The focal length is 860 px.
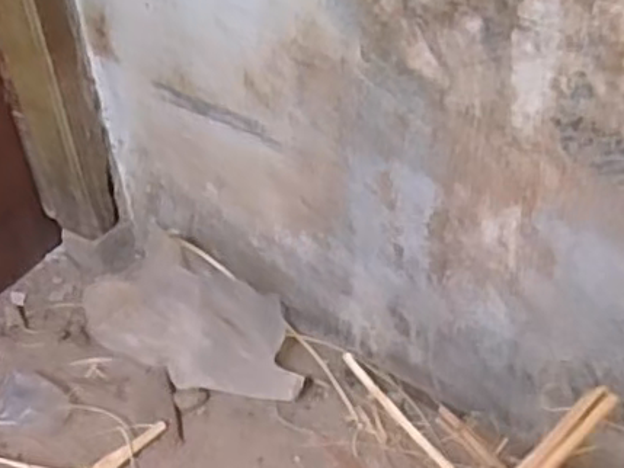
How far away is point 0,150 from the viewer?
1121 millimetres

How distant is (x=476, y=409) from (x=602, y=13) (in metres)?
0.497

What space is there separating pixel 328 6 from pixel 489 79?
6.65 inches

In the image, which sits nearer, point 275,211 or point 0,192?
point 275,211

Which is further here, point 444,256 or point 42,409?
point 42,409

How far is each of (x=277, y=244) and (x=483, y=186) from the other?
0.327m

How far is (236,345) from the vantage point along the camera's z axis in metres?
1.030

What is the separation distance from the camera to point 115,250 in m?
1.227

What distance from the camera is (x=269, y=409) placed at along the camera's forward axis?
3.381 ft

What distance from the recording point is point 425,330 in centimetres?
96.8

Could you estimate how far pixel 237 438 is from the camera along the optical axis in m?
1.001

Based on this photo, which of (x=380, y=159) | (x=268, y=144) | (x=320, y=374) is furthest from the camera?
(x=320, y=374)

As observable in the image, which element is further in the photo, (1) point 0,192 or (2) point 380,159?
(1) point 0,192

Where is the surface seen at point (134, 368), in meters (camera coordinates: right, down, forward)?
(-0.225, 0.171, 1.083)

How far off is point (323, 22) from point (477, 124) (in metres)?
0.175

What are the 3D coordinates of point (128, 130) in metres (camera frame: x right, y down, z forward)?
(-0.237, -0.135, 1.107)

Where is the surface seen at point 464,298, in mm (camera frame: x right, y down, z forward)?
(161, 68, 904)

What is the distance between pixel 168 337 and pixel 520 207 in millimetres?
470

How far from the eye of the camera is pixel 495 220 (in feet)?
2.676

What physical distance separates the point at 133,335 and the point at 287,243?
23.1cm

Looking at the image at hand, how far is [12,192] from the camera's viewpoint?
1.166 meters

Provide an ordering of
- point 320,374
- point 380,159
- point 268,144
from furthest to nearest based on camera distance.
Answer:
point 320,374
point 268,144
point 380,159

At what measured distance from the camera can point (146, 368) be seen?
42.20 inches
